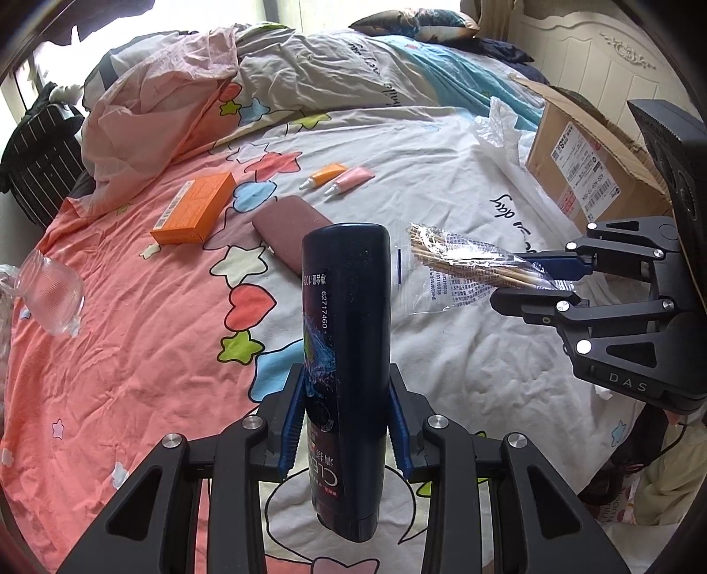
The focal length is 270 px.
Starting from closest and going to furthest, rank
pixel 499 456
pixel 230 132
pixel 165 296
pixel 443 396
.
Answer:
pixel 499 456 < pixel 443 396 < pixel 165 296 < pixel 230 132

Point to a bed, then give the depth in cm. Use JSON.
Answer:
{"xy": [442, 146], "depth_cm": 35.0}

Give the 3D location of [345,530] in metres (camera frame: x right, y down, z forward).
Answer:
(0.001, 0.107, 0.095)

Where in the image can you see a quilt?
(336,66)

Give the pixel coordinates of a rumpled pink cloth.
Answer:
(167,96)

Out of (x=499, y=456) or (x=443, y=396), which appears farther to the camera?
(x=443, y=396)

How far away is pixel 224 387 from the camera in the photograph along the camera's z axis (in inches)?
7.62

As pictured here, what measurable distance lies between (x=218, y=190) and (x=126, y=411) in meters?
0.254

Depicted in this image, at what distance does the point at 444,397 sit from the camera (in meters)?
0.184

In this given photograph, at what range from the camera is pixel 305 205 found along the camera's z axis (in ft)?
0.881

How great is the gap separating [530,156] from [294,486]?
1.706ft

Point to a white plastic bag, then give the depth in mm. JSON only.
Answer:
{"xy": [503, 127], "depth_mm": 265}

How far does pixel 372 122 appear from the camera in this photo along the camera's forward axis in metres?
0.391

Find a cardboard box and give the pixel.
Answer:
(588,172)

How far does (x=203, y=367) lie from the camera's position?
200 mm

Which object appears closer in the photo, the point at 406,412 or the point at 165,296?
the point at 406,412

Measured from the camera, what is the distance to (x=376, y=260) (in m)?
0.087

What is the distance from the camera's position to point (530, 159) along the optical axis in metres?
0.317

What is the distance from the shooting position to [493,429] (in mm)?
169

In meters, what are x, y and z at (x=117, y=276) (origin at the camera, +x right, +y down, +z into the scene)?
(-0.280, -0.032, 0.250)

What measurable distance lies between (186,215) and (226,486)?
28.7 cm

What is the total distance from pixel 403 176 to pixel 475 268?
0.212 metres
